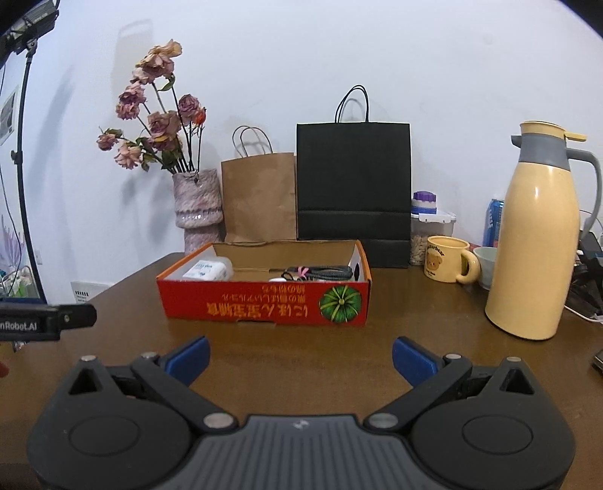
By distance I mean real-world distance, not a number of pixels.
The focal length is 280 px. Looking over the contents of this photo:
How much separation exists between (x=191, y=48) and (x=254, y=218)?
62.2 centimetres

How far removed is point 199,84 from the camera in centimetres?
66.9

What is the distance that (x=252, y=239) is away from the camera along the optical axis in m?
0.731

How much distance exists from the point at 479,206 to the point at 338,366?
24.94 inches

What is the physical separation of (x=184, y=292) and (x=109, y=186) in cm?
79.0

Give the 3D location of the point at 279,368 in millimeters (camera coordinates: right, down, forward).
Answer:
(-28, 115, 323)

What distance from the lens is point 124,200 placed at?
859 mm

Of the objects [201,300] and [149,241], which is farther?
[149,241]

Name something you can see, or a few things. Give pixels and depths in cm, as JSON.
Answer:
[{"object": "cream thermos", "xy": [539, 241], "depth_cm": 27.8}, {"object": "black bag", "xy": [352, 188], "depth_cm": 60.1}, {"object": "low red cardboard box", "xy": [263, 301], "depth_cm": 40.4}, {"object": "brown paper bag", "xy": [258, 196], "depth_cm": 69.7}, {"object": "white packet", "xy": [205, 271], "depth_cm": 45.9}]

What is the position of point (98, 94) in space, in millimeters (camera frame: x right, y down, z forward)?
(-814, -710, 717)

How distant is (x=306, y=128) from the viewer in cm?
58.0

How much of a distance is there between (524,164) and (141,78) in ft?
2.663

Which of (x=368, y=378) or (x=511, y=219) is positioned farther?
(x=511, y=219)

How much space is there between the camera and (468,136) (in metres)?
0.593

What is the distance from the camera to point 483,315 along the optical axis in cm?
40.2

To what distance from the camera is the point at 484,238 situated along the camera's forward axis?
67.2 cm

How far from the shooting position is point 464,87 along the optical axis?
0.541 m

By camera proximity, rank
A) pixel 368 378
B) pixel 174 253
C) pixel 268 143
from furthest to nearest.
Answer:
pixel 174 253 > pixel 268 143 > pixel 368 378
